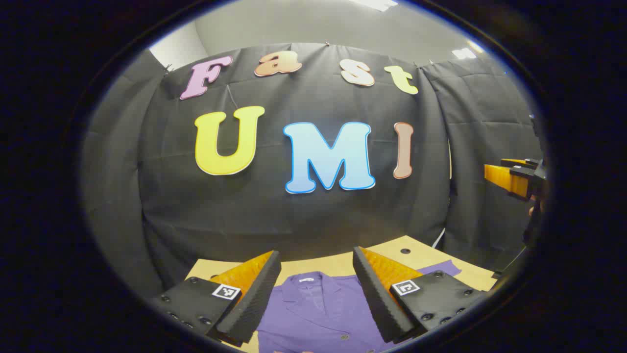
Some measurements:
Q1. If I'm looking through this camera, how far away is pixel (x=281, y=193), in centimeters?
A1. Depth: 66.4 cm.

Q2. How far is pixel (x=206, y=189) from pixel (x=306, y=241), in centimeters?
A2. 55.9 cm or so.

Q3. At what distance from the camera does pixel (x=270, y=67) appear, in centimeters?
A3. Looks like 62.1 cm.

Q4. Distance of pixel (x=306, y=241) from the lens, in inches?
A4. Around 26.6 in.

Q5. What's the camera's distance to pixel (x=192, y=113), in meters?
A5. I'd say 0.611 m.

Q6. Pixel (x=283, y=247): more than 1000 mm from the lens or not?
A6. No.

